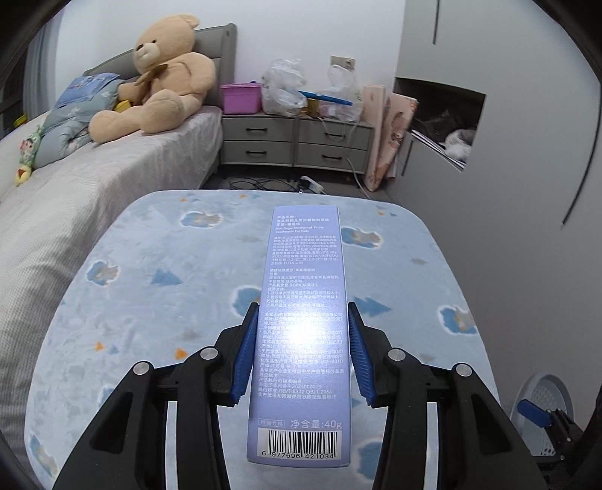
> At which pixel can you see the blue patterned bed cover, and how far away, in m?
158,302, 0.27 m
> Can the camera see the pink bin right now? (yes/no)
Yes.
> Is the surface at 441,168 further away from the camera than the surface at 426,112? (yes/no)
No.
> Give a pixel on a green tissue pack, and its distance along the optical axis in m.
I don't see any green tissue pack in this image.
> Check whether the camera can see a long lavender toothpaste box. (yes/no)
Yes.
